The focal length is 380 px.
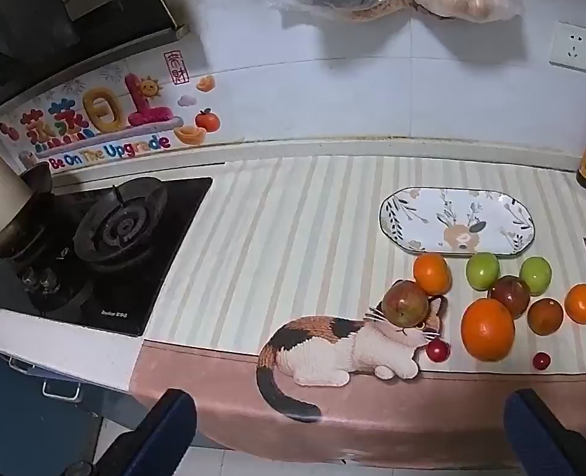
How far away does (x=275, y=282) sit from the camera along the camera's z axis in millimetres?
604

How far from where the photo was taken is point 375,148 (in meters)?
0.760

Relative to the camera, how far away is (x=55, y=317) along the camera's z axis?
66.7 centimetres

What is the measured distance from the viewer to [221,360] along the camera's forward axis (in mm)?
524

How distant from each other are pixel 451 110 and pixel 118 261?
719 mm

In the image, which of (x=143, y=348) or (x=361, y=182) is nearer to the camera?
(x=143, y=348)

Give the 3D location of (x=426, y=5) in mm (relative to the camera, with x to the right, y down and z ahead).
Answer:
(179, -355, 456)

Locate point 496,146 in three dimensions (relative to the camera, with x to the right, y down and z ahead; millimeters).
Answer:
(406, -200, 673)

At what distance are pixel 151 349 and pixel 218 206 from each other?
323mm

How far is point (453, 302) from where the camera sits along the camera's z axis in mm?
511

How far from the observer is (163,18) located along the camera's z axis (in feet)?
1.777

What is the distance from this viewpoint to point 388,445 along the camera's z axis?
444 millimetres

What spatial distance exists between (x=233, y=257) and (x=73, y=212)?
571 millimetres

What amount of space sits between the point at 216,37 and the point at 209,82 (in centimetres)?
10.6

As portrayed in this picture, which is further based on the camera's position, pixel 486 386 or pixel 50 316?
pixel 50 316

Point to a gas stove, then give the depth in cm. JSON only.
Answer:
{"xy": [115, 245], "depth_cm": 72.5}

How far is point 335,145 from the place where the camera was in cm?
78.0

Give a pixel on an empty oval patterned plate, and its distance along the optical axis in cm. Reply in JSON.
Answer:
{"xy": [456, 221], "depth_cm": 60.5}

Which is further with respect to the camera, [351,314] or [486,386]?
[351,314]
